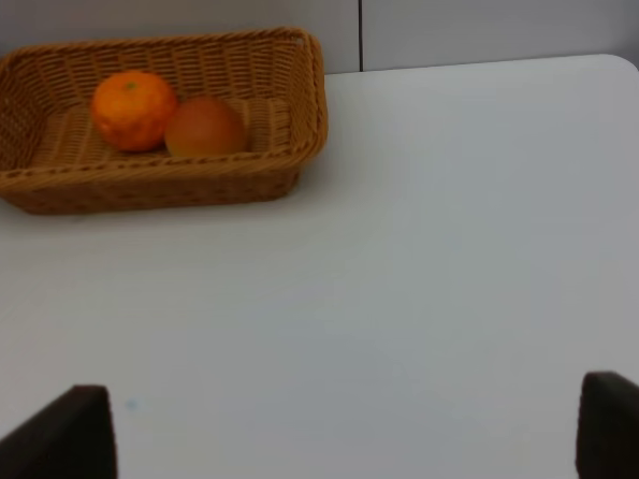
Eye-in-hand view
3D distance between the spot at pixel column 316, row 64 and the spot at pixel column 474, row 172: 166 mm
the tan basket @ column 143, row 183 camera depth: 505 mm
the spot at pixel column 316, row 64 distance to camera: 569 mm
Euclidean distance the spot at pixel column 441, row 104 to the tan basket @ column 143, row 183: 298 mm
